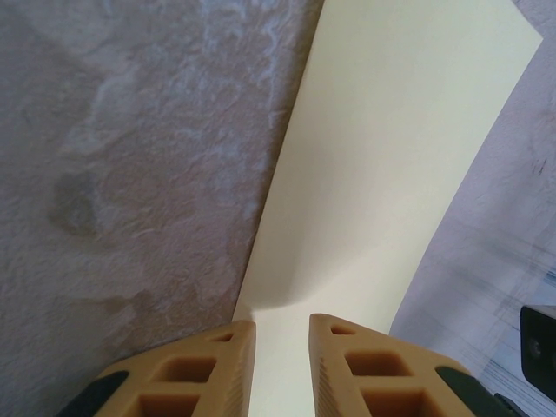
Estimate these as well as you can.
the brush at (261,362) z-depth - Not visible
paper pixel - (391,156)
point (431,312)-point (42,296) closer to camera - Point (42,296)
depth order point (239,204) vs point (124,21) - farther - Point (239,204)
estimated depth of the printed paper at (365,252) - Printed paper not visible
